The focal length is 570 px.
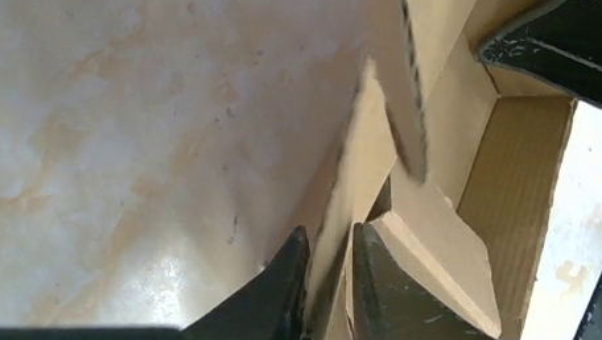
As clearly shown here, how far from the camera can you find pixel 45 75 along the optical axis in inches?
6.55

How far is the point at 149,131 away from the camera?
0.187 metres

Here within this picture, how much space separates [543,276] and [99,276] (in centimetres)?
29.1

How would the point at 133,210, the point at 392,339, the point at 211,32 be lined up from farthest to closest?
the point at 211,32 > the point at 133,210 > the point at 392,339

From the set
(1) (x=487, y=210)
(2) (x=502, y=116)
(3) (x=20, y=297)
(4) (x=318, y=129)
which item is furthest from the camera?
(2) (x=502, y=116)

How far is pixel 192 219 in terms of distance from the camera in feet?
0.638

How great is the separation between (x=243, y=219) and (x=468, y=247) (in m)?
0.100

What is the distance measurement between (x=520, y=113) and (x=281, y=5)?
0.529 ft

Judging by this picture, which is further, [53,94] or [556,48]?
[556,48]

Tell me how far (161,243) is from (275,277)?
0.088 metres

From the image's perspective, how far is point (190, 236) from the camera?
0.637 ft

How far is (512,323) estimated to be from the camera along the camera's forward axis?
9.67 inches

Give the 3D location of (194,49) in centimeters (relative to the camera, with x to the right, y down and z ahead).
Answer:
(-3.7, -4.2, 20.0)

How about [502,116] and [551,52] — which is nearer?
[551,52]

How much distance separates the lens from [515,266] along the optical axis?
26.0 centimetres

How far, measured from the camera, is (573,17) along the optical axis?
25.2 centimetres

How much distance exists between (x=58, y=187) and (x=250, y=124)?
0.073 meters

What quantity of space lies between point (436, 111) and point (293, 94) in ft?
0.308

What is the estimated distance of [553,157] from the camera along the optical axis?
28.7 centimetres

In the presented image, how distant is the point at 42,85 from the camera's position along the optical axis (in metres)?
0.166

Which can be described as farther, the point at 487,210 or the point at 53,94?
the point at 487,210

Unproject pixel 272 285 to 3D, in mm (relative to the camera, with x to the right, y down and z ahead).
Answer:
(-5, 21, 103)

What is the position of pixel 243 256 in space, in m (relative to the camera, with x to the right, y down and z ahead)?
(-0.020, 0.031, 0.207)
